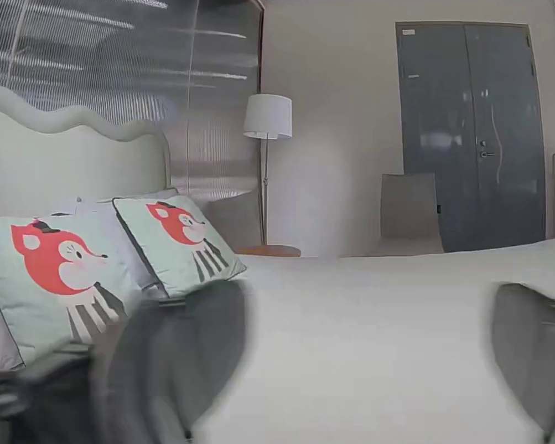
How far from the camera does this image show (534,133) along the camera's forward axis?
2.197 meters

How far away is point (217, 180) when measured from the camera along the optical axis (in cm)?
232.7

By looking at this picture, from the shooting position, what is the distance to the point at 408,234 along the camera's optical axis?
188.6 cm

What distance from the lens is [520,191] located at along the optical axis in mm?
2356

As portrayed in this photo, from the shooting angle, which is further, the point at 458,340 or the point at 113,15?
the point at 113,15

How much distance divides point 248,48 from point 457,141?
2.176 meters

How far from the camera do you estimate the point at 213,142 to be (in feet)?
7.402

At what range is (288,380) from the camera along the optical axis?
0.587m

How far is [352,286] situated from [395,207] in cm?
108.3

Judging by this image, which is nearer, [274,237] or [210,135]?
[210,135]

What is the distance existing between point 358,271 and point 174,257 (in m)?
0.665

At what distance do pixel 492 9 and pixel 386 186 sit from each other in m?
2.290

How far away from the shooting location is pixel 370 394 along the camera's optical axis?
509 mm

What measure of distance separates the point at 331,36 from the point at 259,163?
1.428 metres

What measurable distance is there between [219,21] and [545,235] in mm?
3615

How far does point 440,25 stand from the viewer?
2.303 meters

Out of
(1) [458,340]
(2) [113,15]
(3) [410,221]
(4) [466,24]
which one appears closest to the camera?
(1) [458,340]

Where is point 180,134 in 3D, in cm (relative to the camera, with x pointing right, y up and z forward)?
(-61.5, 49.8, 185.6)

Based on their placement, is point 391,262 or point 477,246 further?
point 477,246

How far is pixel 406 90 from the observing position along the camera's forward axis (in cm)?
253.4

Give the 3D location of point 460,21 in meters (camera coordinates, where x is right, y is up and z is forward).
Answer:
(1.700, 1.927, 2.225)

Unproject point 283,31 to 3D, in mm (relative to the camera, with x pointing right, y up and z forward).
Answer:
(-37, 1902, 2812)

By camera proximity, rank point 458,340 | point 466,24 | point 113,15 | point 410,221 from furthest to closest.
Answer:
point 466,24 > point 410,221 > point 113,15 > point 458,340
